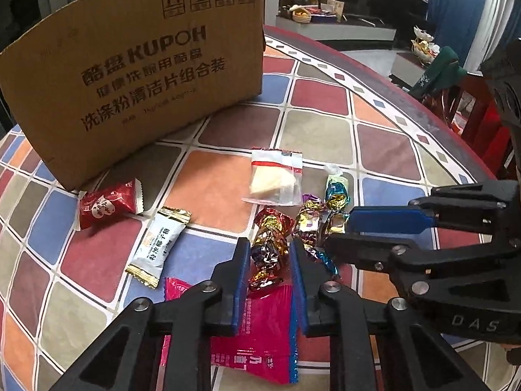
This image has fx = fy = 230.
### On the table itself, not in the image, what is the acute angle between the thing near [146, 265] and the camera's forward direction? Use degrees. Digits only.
18

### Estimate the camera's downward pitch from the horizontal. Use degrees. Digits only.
57

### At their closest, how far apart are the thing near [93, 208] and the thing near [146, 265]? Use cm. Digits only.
1.5

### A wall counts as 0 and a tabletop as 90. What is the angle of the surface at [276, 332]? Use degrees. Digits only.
76

